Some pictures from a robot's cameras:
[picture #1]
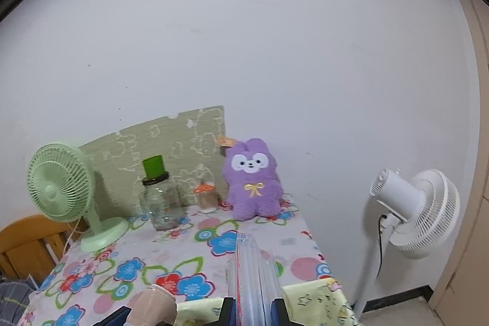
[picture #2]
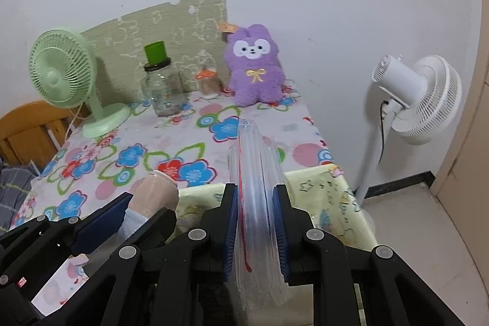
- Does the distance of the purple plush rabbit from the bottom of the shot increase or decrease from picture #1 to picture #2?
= increase
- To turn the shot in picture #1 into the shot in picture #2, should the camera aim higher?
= no
